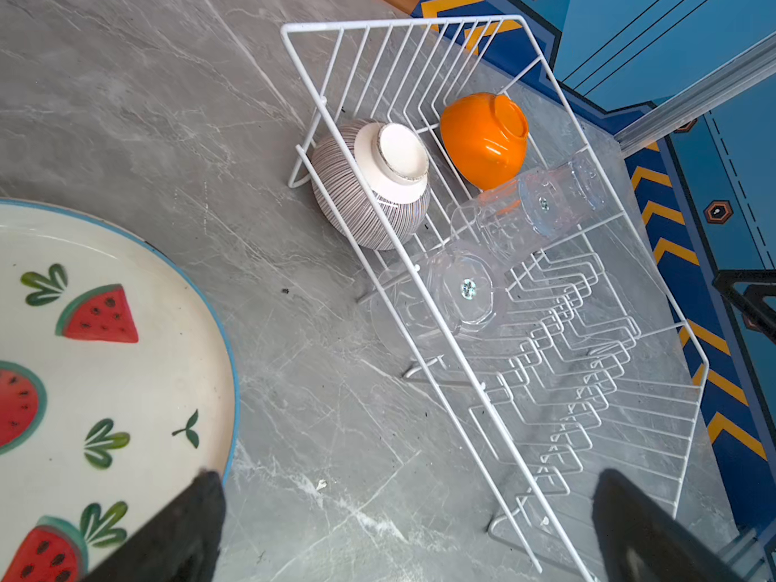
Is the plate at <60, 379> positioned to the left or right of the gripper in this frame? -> left
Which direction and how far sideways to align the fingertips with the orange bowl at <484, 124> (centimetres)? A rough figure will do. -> 8 cm right
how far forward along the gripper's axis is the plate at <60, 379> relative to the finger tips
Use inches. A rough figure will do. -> about 4 in
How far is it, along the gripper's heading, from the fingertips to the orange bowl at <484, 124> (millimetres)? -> about 369 mm
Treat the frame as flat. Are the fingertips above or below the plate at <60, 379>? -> below
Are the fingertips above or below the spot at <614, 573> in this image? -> above
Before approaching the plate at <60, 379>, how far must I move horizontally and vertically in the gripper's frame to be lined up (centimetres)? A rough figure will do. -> 17 cm left / 4 cm down
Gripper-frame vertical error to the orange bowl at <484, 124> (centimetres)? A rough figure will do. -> 4 cm up
